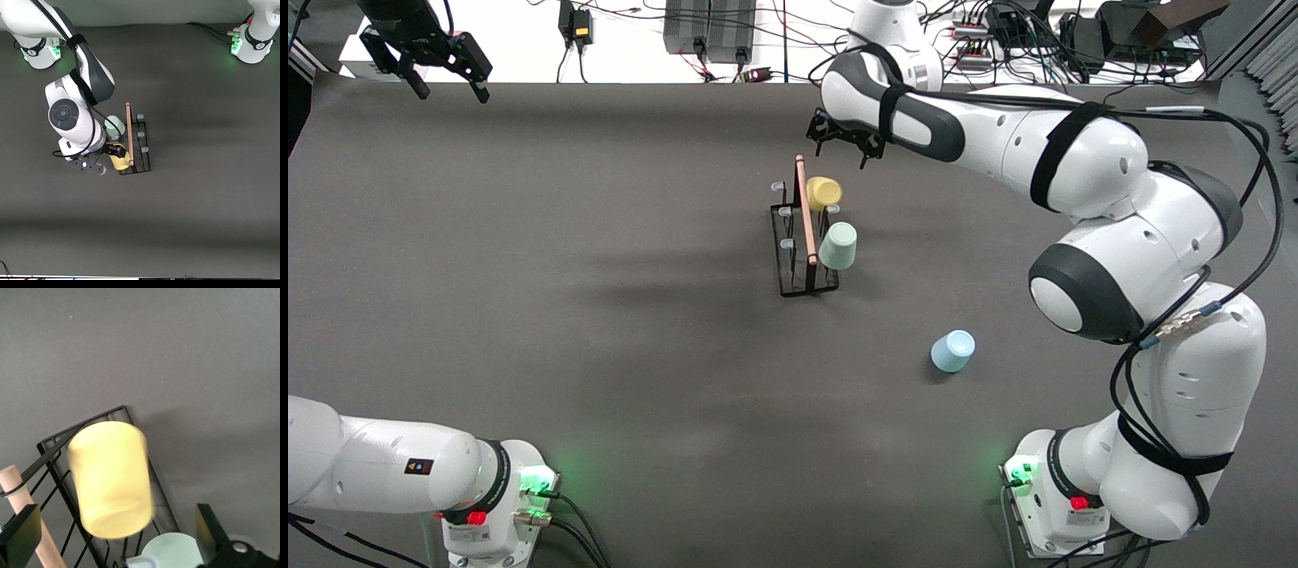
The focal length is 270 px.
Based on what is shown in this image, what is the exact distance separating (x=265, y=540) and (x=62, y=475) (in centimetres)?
29.9

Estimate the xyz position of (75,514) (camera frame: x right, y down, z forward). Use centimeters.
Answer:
(-9.5, 12.6, 38.7)

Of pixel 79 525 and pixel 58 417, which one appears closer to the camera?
pixel 58 417

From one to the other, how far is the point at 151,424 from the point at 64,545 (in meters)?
0.22

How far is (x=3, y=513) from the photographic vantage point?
395mm

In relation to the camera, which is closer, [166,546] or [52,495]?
[166,546]

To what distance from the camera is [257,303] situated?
11.96 inches

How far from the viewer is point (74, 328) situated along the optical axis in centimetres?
32.2

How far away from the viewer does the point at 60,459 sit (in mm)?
368

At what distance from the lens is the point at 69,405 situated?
0.35 meters

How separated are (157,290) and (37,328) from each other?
0.508ft

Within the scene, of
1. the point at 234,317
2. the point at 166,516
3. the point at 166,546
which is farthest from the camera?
the point at 166,516

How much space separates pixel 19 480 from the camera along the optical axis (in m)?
0.19

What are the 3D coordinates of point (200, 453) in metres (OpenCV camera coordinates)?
(0.079, 0.033, 0.353)

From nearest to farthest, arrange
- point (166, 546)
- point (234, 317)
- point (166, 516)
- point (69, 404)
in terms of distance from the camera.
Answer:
point (166, 546) → point (234, 317) → point (69, 404) → point (166, 516)

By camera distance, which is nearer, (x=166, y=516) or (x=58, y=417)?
(x=58, y=417)

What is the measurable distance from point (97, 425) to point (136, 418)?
11.0cm

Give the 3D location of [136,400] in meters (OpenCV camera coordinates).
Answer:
(-0.004, -0.036, 0.340)

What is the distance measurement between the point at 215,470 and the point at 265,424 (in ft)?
0.28

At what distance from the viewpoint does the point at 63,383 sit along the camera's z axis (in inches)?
13.38

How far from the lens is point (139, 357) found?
0.33m

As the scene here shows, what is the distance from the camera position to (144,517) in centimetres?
21.8

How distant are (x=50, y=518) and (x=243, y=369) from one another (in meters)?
0.34
